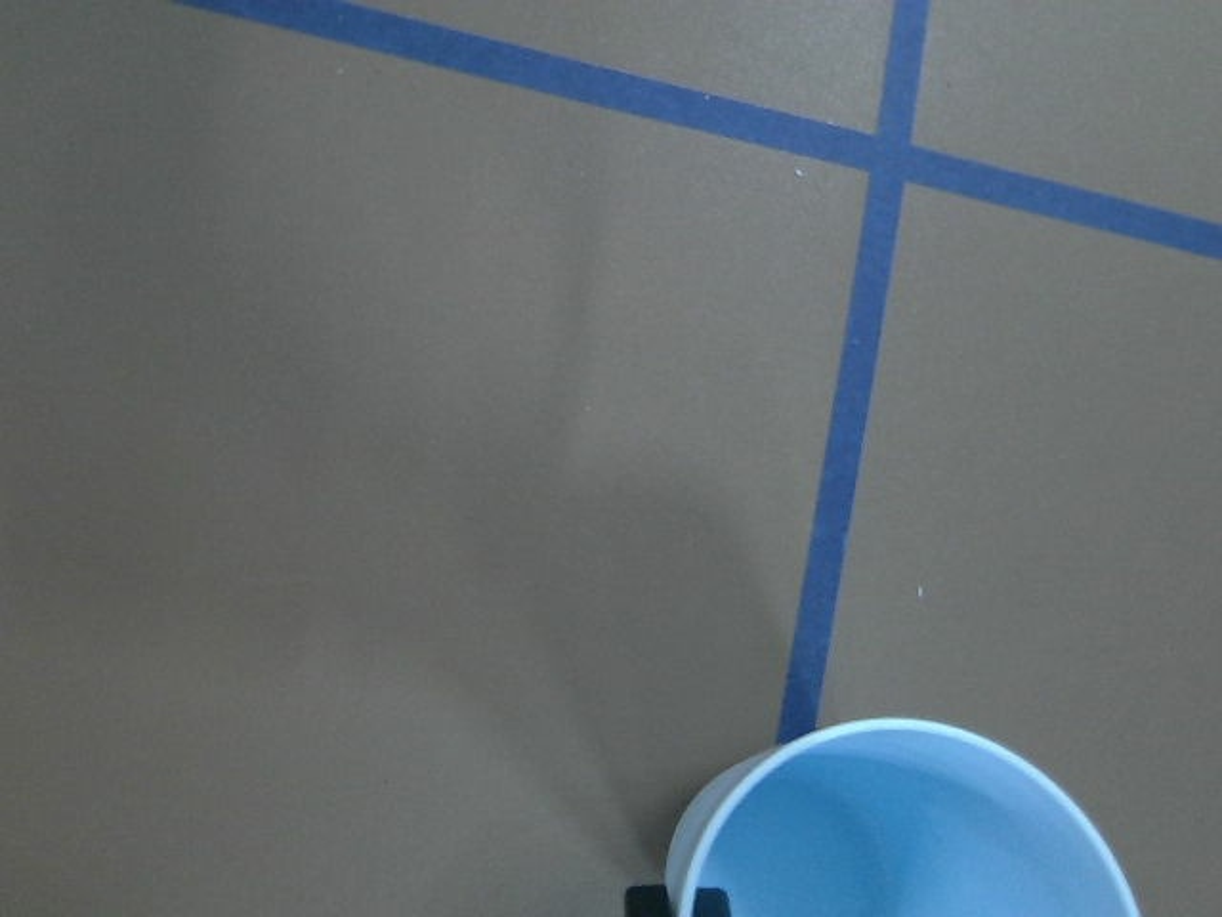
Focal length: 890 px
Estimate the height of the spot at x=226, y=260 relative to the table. 0.0 centimeters
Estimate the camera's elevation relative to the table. 22.0 centimeters
